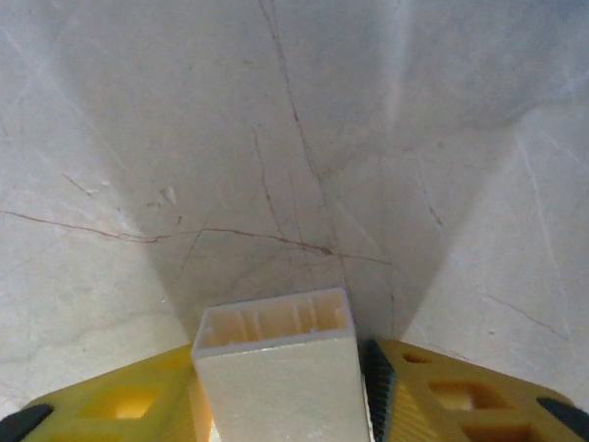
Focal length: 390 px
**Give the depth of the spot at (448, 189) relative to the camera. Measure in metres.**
Depth: 0.078 m.

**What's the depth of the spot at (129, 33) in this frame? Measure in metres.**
About 0.066 m.

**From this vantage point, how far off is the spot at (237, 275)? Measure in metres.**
Depth: 0.084 m.

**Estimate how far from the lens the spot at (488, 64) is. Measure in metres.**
About 0.069 m.

